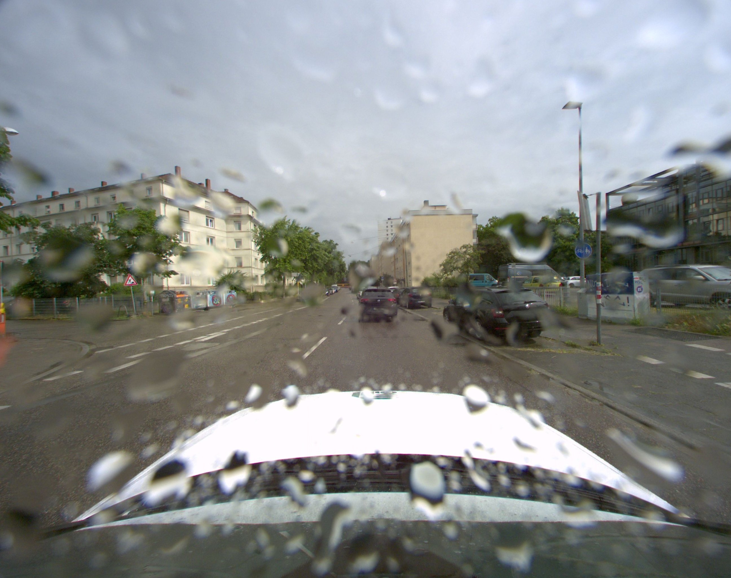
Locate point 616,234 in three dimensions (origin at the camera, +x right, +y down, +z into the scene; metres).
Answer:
(44.46, -9.45, 49.53)

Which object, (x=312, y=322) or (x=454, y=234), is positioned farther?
(x=454, y=234)

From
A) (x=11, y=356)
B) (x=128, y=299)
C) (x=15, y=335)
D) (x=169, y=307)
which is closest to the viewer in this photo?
(x=11, y=356)

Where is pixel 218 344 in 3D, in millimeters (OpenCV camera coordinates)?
(-4254, 1584, 7641)

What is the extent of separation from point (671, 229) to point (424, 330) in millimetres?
53128

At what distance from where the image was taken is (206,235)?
42.1m

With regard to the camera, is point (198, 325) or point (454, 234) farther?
point (454, 234)

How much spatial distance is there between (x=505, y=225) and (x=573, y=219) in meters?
11.9

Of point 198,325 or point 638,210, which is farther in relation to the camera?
point 638,210

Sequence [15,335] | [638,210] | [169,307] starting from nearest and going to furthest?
[15,335] → [169,307] → [638,210]

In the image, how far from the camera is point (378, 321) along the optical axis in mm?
11835

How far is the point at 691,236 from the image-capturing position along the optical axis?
38.8 metres

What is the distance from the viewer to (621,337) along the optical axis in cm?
683

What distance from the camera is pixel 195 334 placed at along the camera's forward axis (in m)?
9.74

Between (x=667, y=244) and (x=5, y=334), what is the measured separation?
217 feet

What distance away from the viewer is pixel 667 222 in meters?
40.8

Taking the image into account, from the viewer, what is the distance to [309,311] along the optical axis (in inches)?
676

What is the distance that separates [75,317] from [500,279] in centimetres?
3350

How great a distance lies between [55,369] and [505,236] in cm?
6033

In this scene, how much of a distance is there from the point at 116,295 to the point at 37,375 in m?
30.1

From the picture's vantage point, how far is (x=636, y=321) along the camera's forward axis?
8.24 meters

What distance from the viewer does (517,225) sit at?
6693 cm

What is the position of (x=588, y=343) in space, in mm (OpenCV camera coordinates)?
(5055, 1276, 6355)
